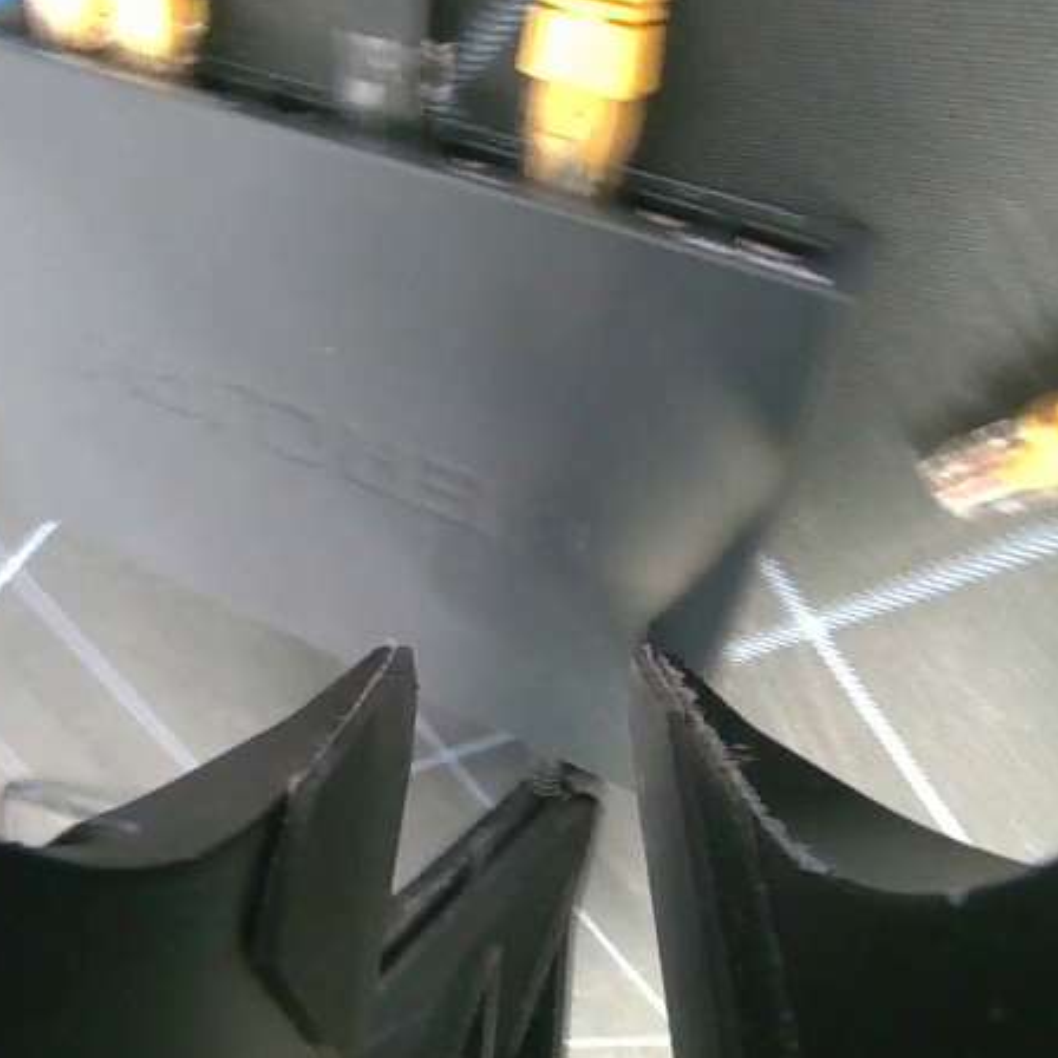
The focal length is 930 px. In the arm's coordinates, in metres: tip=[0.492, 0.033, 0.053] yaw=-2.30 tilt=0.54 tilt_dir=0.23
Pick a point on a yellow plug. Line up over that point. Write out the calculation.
Yellow plug: pixel (593, 41)
Going straight down, the gripper lands at: (545, 632)
Error right in the image ≈ 0.004 m
Error up in the image ≈ 0.089 m
Image right, in the arm's axes = (cos(yaw), sin(yaw)) = (cos(-2.30), sin(-2.30)) = (-0.666, -0.746)
Image up, in the arm's axes = (-sin(yaw), cos(yaw)) = (0.746, -0.666)
Move = error right * image right + error up * image up = 0.004 * (-0.666, -0.746) + 0.089 * (0.746, -0.666) = (0.064, -0.062) m
Goal = tip + move = (0.492, 0.033) + (0.064, -0.062) = (0.556, -0.029) m
Length of the move = sqrt(0.064^2 + (-0.062)^2) = 0.089 m
Lined up already (within 0.02 m)? 0.089 >= 0.02, so no
